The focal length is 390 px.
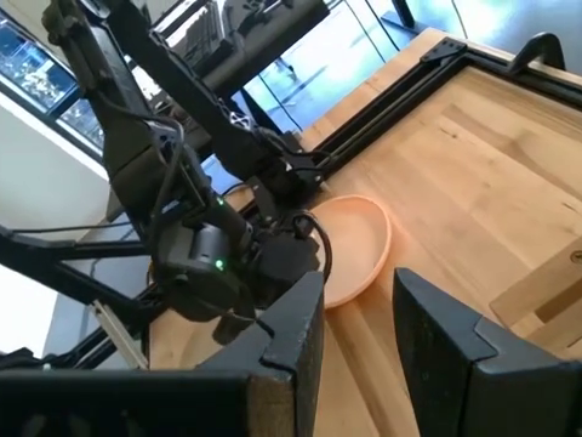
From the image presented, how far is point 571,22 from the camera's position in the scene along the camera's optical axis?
170.2cm

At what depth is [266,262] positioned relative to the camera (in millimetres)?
413

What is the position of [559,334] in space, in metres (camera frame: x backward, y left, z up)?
(-0.195, -0.141, -0.061)

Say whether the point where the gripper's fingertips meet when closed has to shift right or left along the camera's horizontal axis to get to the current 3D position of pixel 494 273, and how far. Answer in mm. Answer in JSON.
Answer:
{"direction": "right", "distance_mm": 200}

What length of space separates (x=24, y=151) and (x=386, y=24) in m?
2.964

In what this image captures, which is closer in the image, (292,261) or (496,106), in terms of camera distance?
(292,261)

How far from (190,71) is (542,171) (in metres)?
0.467

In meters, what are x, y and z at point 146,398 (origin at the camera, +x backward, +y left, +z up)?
(-0.035, 0.013, -0.016)

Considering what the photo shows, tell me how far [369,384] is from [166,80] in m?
0.447

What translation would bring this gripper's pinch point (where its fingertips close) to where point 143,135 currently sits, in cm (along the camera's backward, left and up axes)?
(-25.1, 14.9, 9.3)

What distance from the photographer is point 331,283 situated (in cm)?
53.6

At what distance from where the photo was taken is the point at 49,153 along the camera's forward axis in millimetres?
3376

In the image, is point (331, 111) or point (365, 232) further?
point (331, 111)

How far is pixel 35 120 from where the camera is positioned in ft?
10.794

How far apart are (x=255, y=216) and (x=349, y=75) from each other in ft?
7.270

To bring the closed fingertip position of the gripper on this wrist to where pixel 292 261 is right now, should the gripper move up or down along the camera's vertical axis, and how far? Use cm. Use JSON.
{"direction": "down", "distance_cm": 2.5}

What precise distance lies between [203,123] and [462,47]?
44.2cm

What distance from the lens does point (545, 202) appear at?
1.360 ft

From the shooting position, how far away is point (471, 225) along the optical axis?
1.496 feet

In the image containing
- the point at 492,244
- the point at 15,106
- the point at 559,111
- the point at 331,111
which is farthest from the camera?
the point at 15,106

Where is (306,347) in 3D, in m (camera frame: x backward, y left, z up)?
(-0.067, -0.003, -0.022)

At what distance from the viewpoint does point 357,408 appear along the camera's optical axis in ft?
1.357

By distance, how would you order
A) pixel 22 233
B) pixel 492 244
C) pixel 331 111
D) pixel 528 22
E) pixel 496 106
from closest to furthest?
1. pixel 492 244
2. pixel 496 106
3. pixel 22 233
4. pixel 331 111
5. pixel 528 22

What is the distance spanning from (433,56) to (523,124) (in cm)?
24.2

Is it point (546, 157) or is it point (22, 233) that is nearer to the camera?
point (546, 157)

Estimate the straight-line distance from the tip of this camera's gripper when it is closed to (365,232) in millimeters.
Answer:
454

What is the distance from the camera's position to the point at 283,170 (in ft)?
2.150
